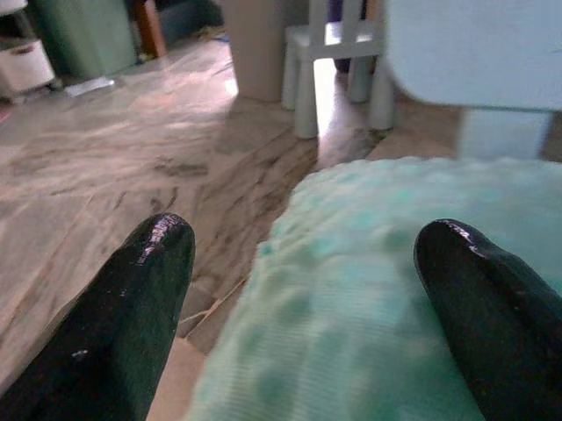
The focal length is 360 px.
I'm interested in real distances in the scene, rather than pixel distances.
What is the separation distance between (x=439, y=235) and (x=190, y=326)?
26.64 inches

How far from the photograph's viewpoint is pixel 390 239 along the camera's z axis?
126 millimetres

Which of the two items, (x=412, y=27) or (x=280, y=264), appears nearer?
(x=280, y=264)

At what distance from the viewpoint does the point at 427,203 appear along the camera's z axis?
0.146 m

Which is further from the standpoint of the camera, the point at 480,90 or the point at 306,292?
the point at 480,90

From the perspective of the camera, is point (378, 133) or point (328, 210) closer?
point (328, 210)

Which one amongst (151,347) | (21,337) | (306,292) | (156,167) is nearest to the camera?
(151,347)

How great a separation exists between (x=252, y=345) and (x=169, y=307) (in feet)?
0.110

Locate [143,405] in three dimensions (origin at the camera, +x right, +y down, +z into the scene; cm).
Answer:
(-2.9, 4.0, 7.3)

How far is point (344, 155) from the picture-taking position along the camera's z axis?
1097 mm

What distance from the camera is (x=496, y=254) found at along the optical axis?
75 mm

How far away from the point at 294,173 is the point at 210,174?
0.248 metres

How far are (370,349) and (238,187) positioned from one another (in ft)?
3.045

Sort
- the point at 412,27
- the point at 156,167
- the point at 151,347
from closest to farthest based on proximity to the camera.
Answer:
the point at 151,347
the point at 412,27
the point at 156,167

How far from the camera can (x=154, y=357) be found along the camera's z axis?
76 mm

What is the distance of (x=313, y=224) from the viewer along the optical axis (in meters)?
0.159

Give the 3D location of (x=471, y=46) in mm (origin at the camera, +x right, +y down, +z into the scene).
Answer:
(110, -97, 214)

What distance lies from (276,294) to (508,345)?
7.1cm

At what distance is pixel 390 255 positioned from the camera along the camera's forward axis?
0.386 ft

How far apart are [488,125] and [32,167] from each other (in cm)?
131.7

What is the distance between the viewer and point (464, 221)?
11.4 cm

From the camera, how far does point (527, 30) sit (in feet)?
0.669

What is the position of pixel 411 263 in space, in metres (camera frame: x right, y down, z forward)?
(0.039, 0.017, 0.112)
